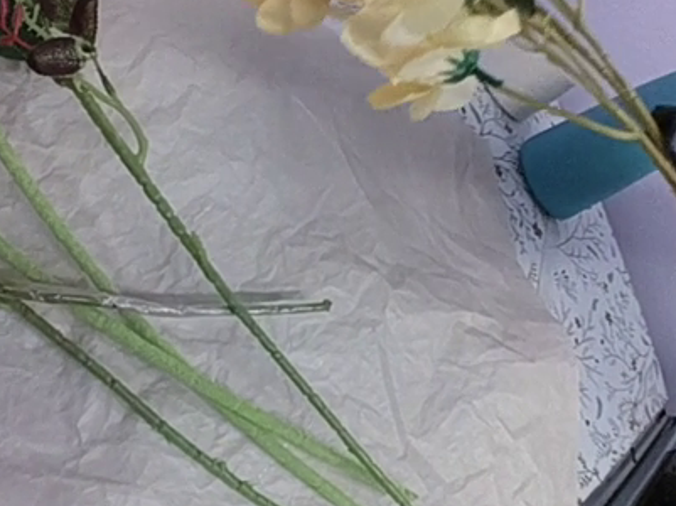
Give me the depth of the spot at 456,260. Measure in mm.
approx. 423 millimeters
Is the spot at 482,429 less than 800 millimeters away from where the picture was taken?
yep
is the spot at 479,488 closer than 150 millimeters to the camera
nope
How much distance lies between the spot at 482,429 and the spot at 606,167, point to point (mm)?
approx. 313 millimeters
